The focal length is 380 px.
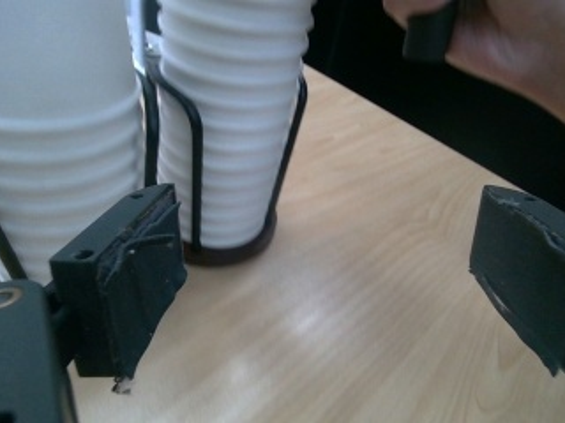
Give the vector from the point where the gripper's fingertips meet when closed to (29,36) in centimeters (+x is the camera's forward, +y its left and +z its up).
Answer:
(3.4, 10.9, 6.7)

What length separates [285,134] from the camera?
0.862 feet

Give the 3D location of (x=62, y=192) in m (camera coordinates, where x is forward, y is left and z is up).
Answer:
(0.182, 0.101, 0.009)

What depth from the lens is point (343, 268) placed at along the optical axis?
31.6 cm

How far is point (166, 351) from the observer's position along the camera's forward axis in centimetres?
23.6

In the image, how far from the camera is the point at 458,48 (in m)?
0.196

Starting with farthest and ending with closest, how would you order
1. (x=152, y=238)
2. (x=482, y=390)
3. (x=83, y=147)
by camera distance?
1. (x=482, y=390)
2. (x=83, y=147)
3. (x=152, y=238)

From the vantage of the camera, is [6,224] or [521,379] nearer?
[6,224]

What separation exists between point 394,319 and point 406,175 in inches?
8.55

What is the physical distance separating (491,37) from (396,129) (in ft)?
1.180

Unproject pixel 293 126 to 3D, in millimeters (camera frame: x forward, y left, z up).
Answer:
(273, -9, 61)

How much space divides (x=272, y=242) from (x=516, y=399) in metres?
0.211

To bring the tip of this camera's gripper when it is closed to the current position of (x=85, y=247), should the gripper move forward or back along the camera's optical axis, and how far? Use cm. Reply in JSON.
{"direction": "back", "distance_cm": 3.7}

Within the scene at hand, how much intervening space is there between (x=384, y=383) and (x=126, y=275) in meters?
0.219

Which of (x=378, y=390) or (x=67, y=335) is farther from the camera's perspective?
(x=378, y=390)

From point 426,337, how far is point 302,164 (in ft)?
0.722

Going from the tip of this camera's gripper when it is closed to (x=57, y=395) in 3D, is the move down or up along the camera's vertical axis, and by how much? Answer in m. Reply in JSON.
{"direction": "down", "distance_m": 0.022}

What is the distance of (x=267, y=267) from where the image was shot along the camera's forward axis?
0.302 meters

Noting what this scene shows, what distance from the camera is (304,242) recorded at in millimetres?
331

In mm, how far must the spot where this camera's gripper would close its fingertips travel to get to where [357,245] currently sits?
237

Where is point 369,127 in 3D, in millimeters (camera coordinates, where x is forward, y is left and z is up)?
(525, -122, 116)

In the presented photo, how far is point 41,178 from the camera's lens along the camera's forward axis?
6.86 inches

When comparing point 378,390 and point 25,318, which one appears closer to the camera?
point 25,318

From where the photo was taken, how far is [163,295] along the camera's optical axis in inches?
3.68

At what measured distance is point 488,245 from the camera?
0.095 metres

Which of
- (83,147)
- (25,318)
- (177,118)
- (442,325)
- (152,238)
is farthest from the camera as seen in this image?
(442,325)

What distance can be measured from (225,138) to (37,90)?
0.097 m
